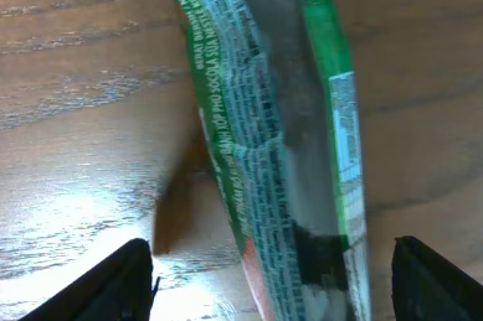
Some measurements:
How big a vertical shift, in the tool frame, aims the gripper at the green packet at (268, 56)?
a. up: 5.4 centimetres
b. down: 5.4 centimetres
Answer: a. up: 5.4 centimetres
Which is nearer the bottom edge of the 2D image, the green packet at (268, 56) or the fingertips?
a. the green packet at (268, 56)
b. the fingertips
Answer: b. the fingertips
